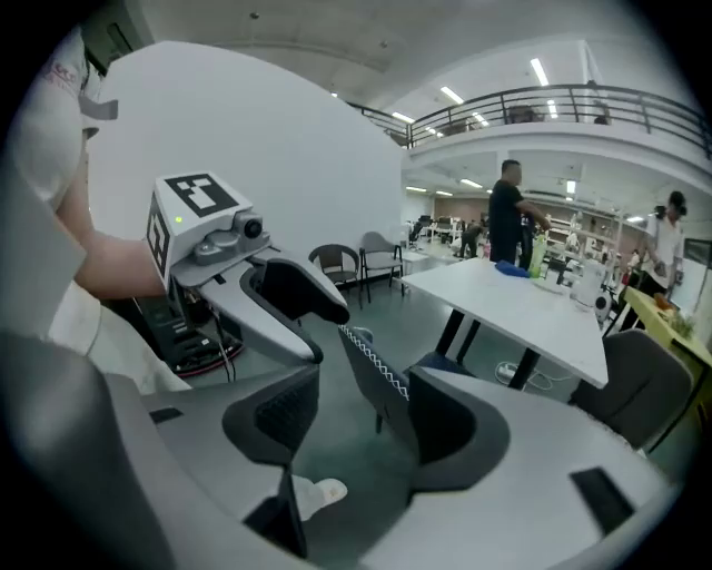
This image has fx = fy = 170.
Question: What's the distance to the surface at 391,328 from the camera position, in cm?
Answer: around 153.2 cm

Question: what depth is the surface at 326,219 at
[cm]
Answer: around 181.0 cm

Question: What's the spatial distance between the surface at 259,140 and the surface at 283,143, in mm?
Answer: around 231 mm

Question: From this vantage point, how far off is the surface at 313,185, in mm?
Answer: around 1605 mm

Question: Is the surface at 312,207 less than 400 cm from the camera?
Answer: yes

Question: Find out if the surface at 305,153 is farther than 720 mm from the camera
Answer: yes

